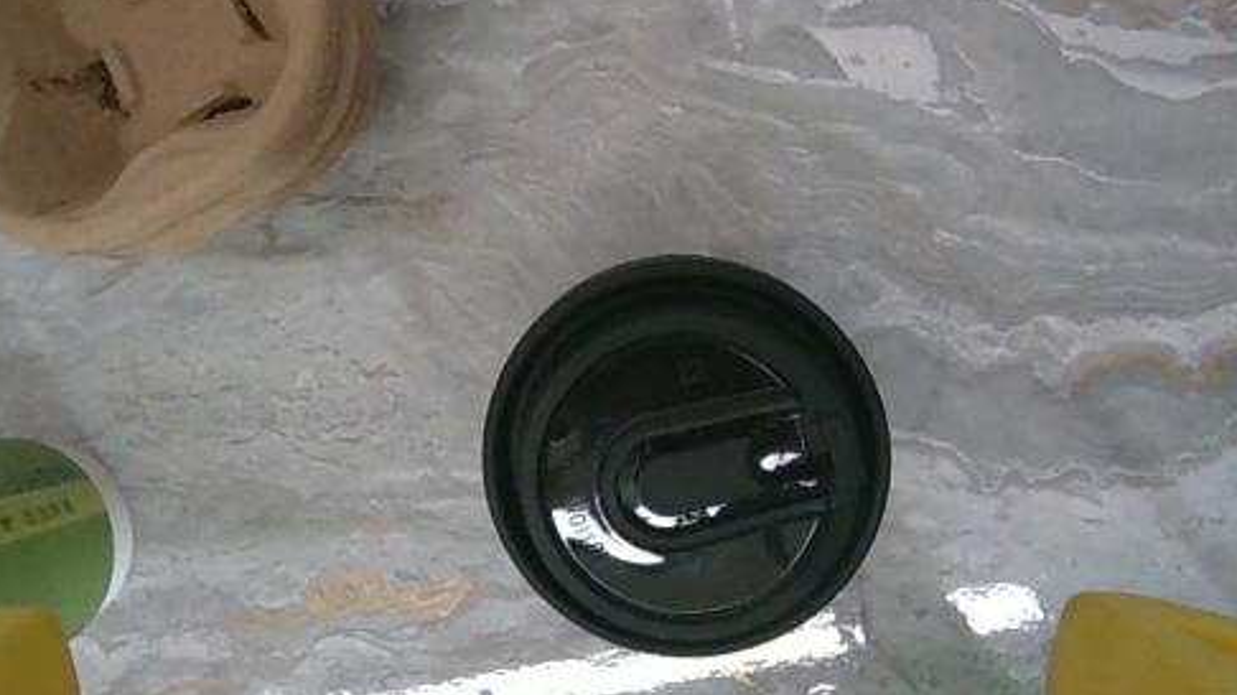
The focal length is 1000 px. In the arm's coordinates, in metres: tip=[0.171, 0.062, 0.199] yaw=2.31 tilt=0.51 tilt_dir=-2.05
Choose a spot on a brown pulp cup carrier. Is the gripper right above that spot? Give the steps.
Brown pulp cup carrier: at (118, 44)
Going straight down, the gripper lands at: (668, 461)
Gap right in the image ~ -0.151 m
Gap up in the image ~ 0.107 m
Image right, in the arm's axes = (cos(yaw), sin(yaw)) = (cos(2.31), sin(2.31)) = (-0.674, 0.739)
Image up, in the arm's axes = (-sin(yaw), cos(yaw)) = (-0.739, -0.674)
Move = gap right * image right + gap up * image up = -0.151 * (-0.674, 0.739) + 0.107 * (-0.739, -0.674) = (0.023, -0.184) m
New position = tip + move = (0.171, 0.062) + (0.023, -0.184) = (0.194, -0.122) m
Distance to move = sqrt(0.023**2 + (-0.184)**2) = 0.185 m
Lined up (within 0.02 m)? 0.185 >= 0.02, so no
